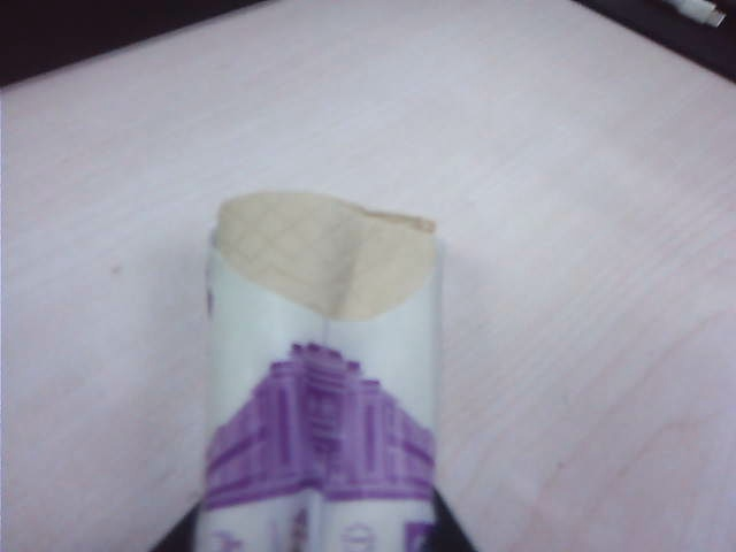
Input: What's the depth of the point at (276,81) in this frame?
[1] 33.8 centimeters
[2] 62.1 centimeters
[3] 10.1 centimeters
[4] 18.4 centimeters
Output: 4
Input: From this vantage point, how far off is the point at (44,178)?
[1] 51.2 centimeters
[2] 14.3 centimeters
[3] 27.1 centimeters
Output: 2
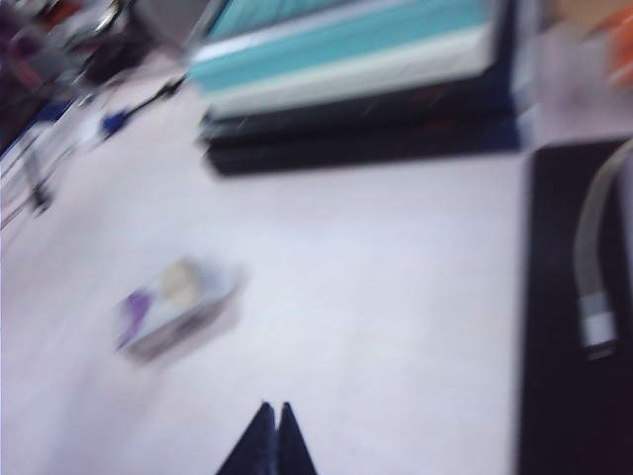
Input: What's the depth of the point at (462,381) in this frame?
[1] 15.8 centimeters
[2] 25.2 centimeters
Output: 2
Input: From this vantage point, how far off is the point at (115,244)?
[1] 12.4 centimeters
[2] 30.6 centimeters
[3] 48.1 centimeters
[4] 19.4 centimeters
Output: 3
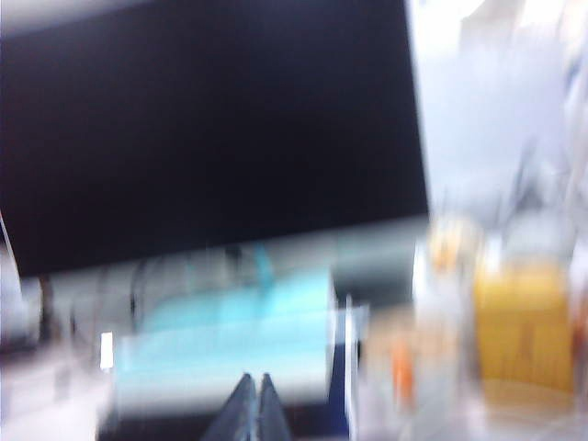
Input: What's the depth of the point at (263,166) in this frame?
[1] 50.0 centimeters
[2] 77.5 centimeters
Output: 1
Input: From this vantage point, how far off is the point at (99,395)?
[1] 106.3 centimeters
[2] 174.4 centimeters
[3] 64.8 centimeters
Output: 3
